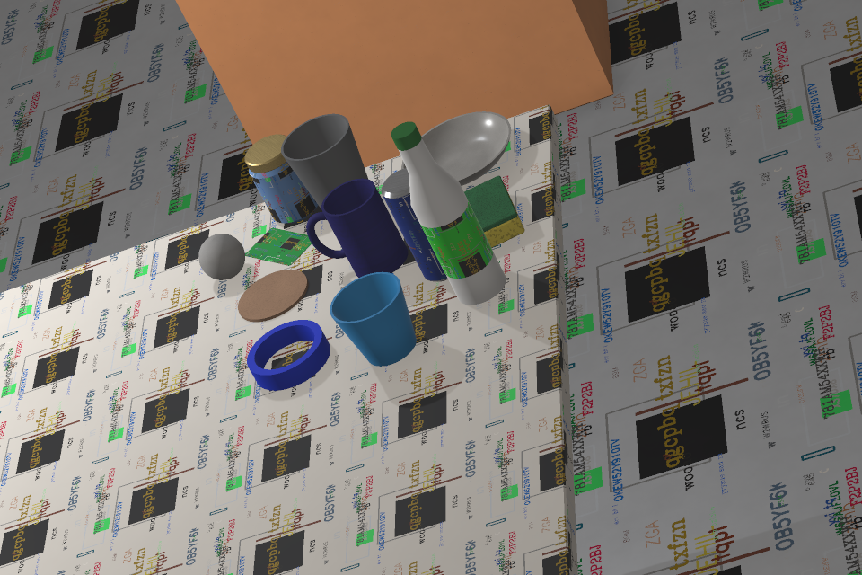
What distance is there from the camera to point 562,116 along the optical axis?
15.745 feet

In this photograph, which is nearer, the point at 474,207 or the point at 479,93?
the point at 474,207

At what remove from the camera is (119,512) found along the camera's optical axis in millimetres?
3322

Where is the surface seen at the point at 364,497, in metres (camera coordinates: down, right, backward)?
(0.224, -0.072, -3.163)

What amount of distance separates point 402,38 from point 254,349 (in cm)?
139.1

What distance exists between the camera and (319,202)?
360.0cm

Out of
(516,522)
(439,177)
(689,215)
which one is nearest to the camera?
(516,522)

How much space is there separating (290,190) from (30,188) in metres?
1.793

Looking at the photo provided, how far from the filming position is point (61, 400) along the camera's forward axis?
3553 mm

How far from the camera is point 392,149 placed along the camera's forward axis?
15.910 ft

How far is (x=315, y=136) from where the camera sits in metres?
3.618

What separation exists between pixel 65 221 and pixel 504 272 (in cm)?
193.8

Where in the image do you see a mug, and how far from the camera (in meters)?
[360,228], 3.441 meters

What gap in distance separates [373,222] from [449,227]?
17.0 cm

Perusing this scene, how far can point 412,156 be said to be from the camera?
326.2 centimetres

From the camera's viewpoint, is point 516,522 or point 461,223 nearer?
point 516,522

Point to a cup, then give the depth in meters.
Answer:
[323,154], 3.537 meters

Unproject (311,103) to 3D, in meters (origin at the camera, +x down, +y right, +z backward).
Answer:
(-0.298, -0.194, -4.799)

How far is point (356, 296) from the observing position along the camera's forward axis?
3359 millimetres
